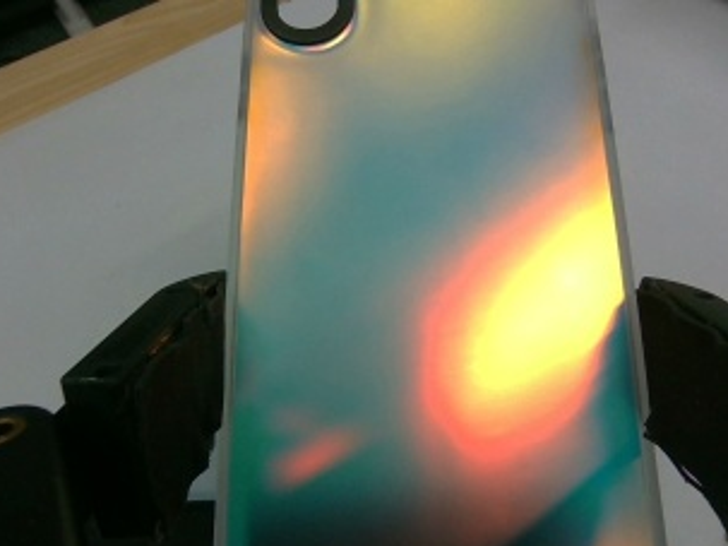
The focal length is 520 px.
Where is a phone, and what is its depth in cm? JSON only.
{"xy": [436, 453], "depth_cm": 8.3}
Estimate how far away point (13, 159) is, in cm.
25.9
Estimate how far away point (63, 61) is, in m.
0.332
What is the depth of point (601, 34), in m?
0.284
